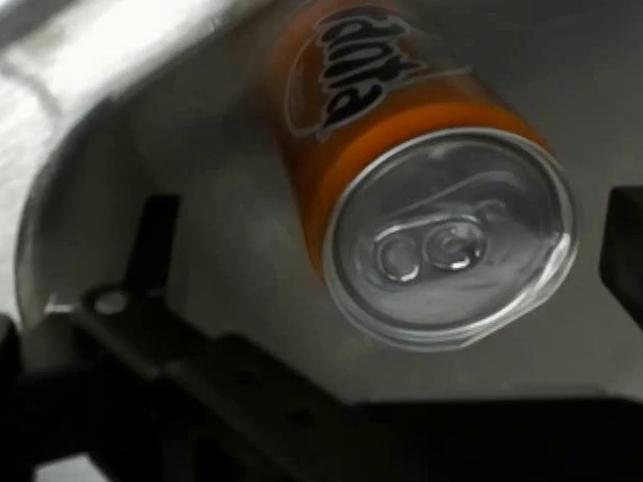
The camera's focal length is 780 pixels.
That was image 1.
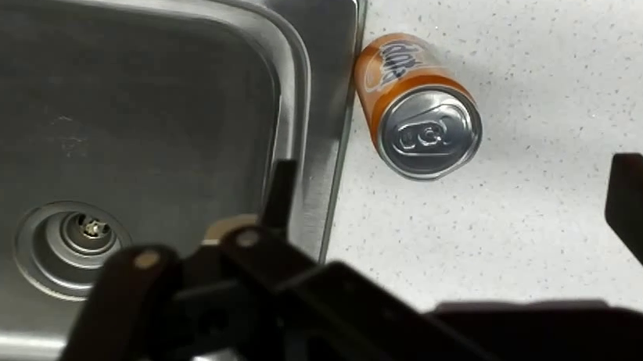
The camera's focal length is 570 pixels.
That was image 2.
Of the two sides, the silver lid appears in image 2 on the right.
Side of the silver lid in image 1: right.
